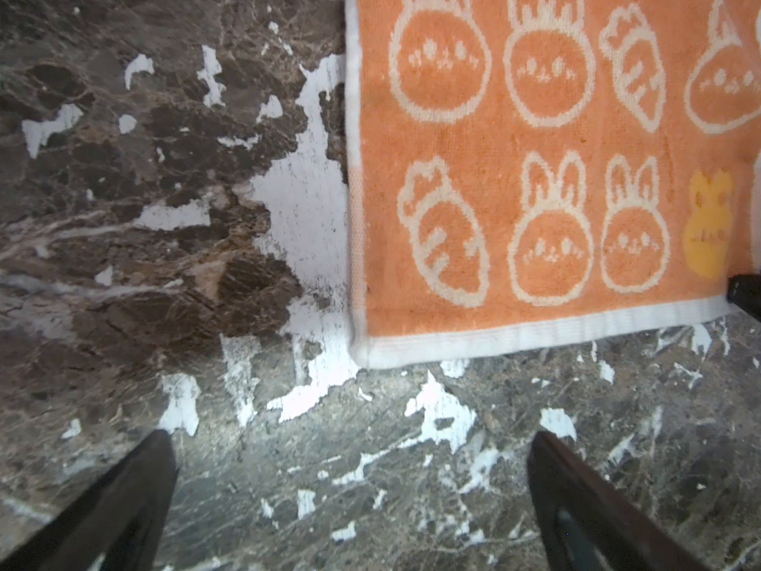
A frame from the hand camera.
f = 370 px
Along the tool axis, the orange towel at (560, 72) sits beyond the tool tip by 13.0 cm.
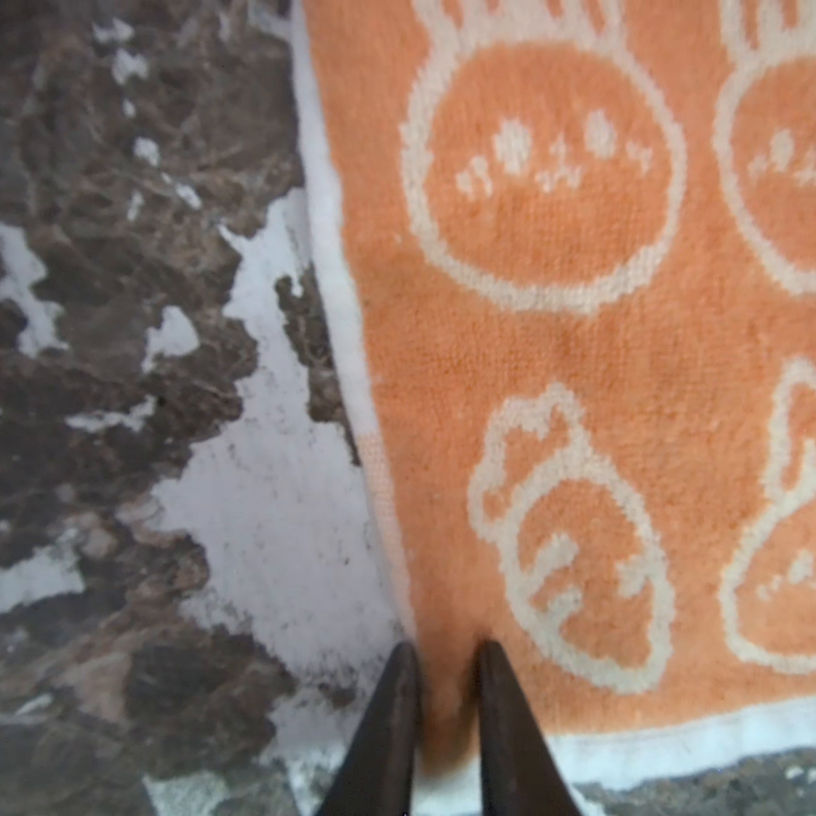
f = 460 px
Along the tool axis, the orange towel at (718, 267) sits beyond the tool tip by 3.0 cm.
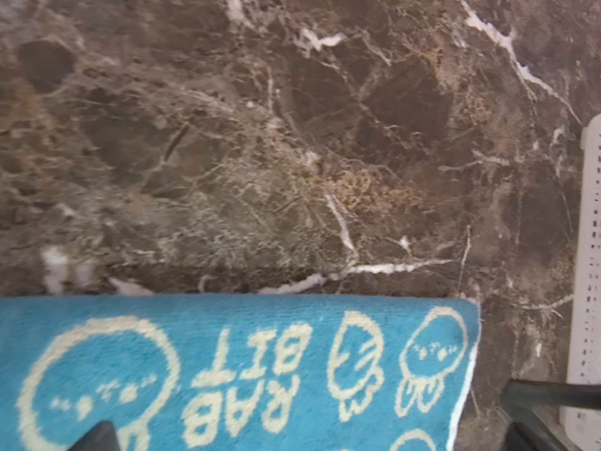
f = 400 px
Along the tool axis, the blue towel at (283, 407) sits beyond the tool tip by 6.8 cm.
